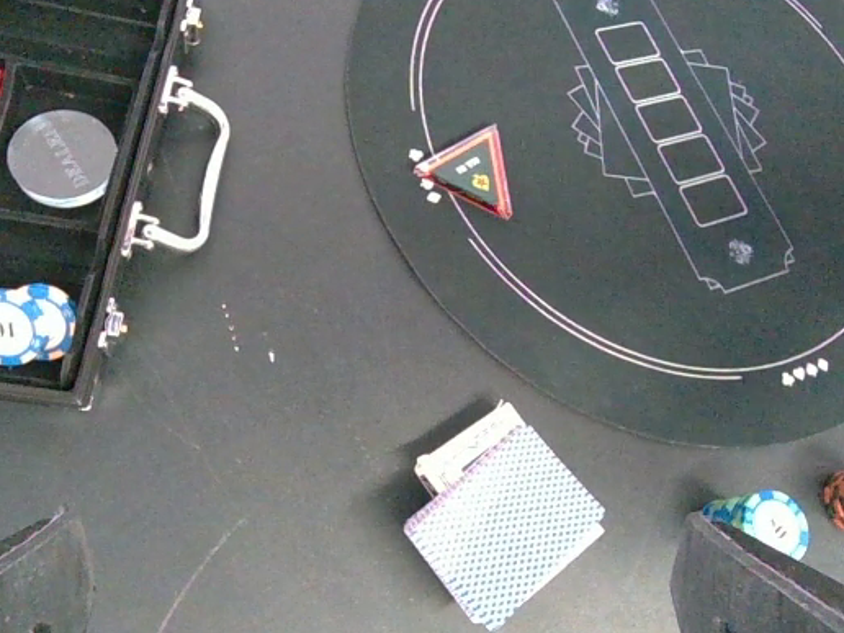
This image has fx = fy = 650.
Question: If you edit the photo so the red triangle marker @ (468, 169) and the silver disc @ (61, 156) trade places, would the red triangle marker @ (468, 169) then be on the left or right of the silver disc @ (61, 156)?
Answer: Left.

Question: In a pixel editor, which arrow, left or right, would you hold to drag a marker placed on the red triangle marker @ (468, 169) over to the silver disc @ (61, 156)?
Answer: Left.

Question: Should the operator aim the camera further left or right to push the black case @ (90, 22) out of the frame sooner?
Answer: Right.

